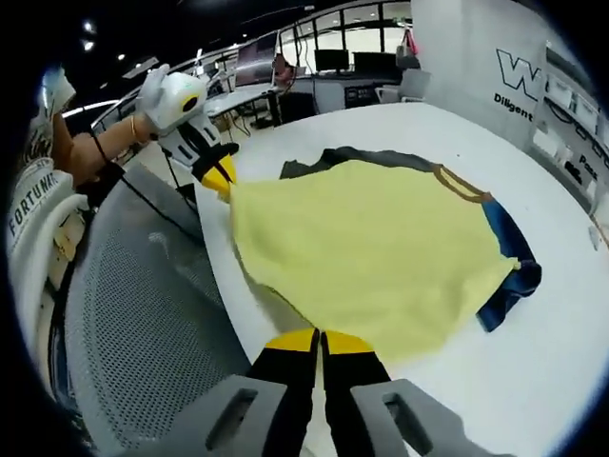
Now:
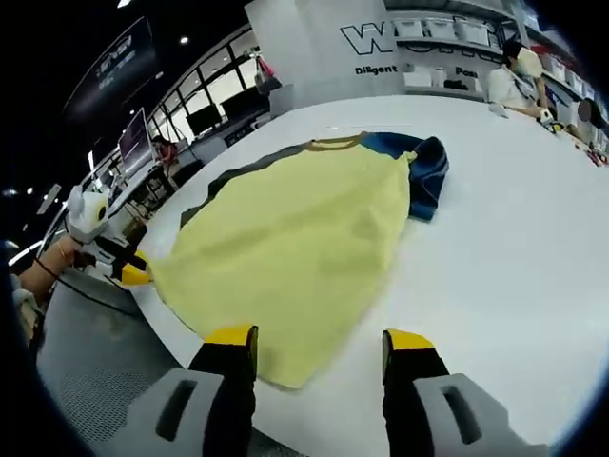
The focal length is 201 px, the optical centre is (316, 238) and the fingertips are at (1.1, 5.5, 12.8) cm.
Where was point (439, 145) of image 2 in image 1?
[540, 275]
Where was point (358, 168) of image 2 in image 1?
[468, 232]
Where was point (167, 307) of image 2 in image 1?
[233, 247]
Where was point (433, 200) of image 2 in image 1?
[503, 313]
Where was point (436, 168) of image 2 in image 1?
[525, 292]
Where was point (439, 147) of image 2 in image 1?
[539, 277]
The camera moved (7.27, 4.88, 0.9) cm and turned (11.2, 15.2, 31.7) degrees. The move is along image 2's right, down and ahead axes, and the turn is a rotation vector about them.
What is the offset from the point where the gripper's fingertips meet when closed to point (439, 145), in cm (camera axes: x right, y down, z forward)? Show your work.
Same point in image 1: (540, 275)
Lens distortion: too large to triangulate
Estimated depth ≈ 17.2 cm
Right of the camera ≈ 13.4 cm
Down from the camera ≈ -10.2 cm
From the fingertips = (right, down, depth) − fingertips = (13.4, -10.2, 17.2) − (1.1, 5.5, 12.8) = (12.3, -15.7, 4.4) cm
Would the fingertips close on that exact spot? no
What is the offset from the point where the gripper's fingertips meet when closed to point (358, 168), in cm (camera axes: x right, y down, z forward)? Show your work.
Same point in image 1: (468, 232)
Lens distortion: too large to triangulate
Estimated depth ≈ 27.9 cm
Right of the camera ≈ 6.2 cm
Down from the camera ≈ -10.4 cm
From the fingertips = (right, down, depth) − fingertips = (6.2, -10.4, 27.9) − (1.1, 5.5, 12.8) = (5.1, -15.9, 15.1) cm
Would the fingertips close on that exact spot? no
